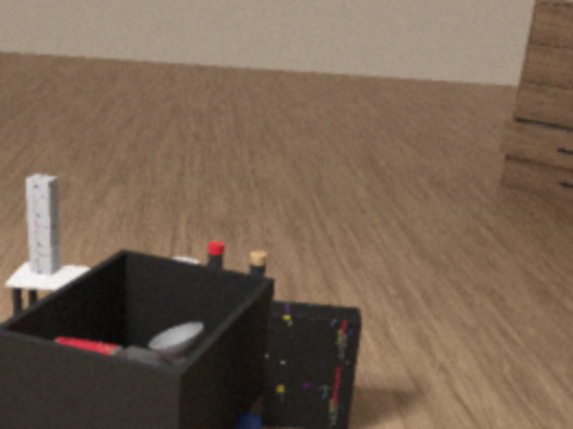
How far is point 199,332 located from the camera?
1.302 meters

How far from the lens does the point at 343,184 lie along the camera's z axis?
2.975 meters

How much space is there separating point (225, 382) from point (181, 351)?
0.298 ft

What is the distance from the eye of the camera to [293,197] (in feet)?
9.042

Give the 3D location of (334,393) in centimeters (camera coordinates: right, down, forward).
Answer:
(8.0, 29.8, 133.6)

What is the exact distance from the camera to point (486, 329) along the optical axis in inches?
72.20

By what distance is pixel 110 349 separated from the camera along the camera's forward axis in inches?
47.44

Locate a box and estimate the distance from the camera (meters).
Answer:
(310, 366), 1.323 meters

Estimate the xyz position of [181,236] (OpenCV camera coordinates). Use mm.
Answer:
(-294, 62, 2280)

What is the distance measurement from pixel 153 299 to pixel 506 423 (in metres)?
0.683

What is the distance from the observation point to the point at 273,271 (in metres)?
2.078

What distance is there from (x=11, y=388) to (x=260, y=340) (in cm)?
43.3

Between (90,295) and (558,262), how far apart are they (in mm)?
1458

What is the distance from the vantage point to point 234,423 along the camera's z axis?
1333 mm

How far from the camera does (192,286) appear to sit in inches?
57.76
